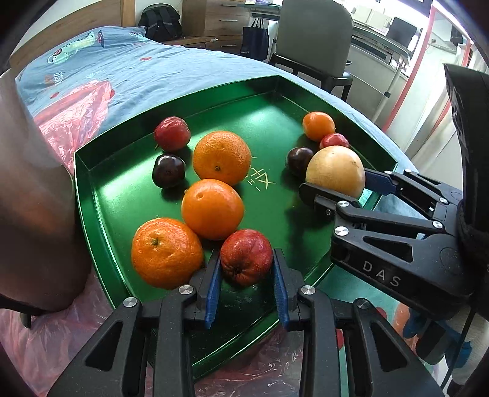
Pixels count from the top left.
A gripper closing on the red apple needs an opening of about 31 millimeters.
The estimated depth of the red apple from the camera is 99 millimeters.
